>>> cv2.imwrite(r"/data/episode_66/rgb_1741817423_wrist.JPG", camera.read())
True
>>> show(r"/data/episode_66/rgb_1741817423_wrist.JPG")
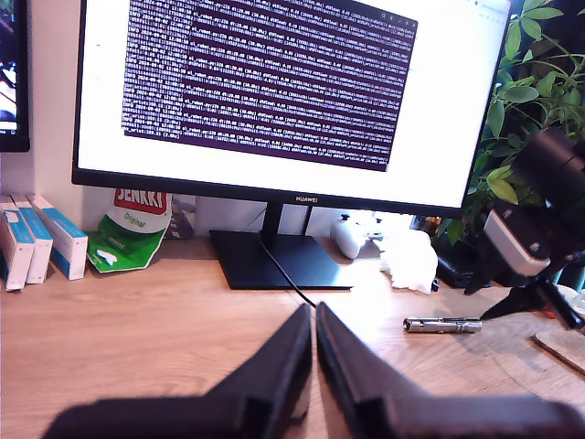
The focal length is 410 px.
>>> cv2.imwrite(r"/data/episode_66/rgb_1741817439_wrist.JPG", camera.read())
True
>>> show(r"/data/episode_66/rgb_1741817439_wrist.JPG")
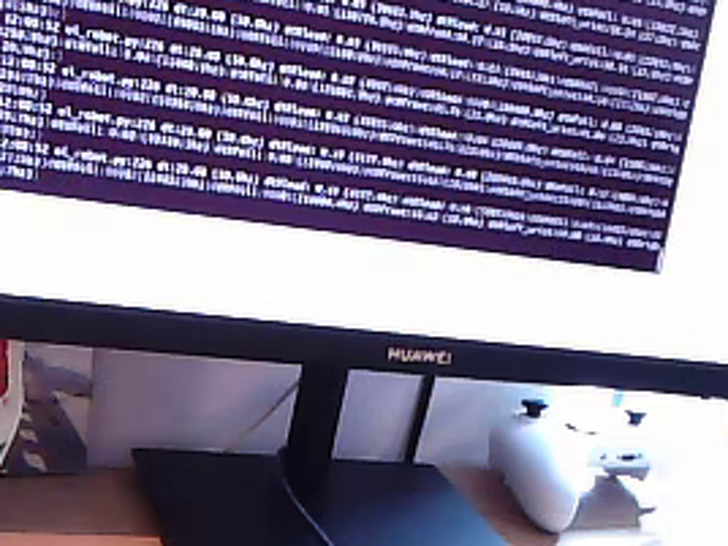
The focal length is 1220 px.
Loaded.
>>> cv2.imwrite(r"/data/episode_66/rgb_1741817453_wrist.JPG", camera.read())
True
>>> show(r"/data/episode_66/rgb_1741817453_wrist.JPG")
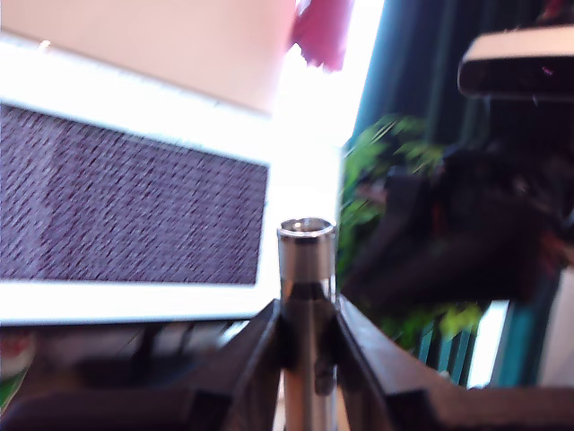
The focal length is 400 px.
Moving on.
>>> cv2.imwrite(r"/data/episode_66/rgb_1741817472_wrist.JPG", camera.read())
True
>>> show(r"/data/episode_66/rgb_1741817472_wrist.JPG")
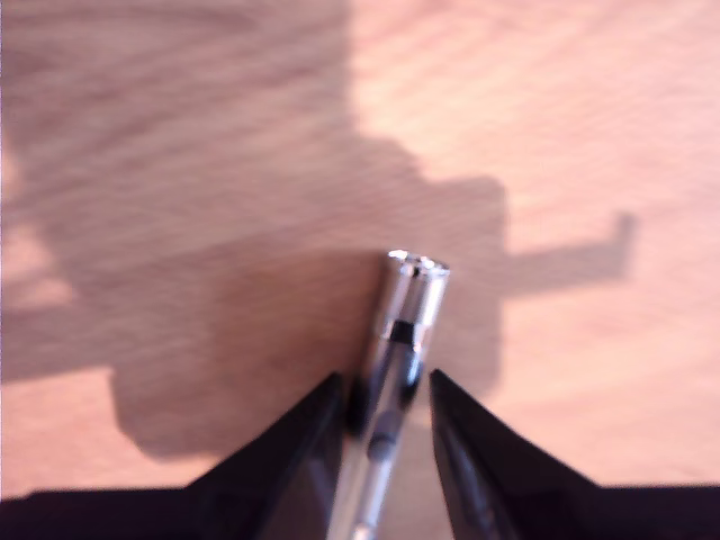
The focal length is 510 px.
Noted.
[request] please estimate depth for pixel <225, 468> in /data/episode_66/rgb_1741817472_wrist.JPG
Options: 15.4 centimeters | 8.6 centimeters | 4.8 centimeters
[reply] 8.6 centimeters
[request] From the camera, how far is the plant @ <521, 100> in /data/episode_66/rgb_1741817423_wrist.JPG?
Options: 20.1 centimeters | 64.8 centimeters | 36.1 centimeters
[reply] 64.8 centimeters
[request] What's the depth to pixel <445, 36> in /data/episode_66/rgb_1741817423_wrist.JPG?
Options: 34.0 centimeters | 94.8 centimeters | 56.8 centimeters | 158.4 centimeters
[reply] 56.8 centimeters
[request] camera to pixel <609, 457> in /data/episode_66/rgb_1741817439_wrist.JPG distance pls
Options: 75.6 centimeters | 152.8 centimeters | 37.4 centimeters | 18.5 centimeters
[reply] 75.6 centimeters
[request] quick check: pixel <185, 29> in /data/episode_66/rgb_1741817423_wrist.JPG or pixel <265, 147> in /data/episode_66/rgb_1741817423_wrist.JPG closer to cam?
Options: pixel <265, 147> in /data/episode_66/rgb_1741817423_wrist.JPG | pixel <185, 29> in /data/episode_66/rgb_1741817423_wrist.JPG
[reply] pixel <185, 29> in /data/episode_66/rgb_1741817423_wrist.JPG
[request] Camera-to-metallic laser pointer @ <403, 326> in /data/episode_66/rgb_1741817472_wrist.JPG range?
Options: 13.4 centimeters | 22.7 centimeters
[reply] 13.4 centimeters
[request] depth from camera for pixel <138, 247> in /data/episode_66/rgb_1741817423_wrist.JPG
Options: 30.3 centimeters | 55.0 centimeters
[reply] 55.0 centimeters
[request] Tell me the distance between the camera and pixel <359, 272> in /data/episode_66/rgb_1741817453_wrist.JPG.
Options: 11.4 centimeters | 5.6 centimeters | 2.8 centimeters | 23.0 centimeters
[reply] 23.0 centimeters
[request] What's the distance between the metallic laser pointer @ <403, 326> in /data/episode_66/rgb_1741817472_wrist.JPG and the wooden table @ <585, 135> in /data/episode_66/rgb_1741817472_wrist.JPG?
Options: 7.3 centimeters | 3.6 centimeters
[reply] 7.3 centimeters
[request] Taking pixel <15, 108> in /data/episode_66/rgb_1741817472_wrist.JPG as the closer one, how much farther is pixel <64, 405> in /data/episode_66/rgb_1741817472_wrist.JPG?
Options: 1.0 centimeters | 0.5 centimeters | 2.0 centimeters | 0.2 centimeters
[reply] 2.0 centimeters
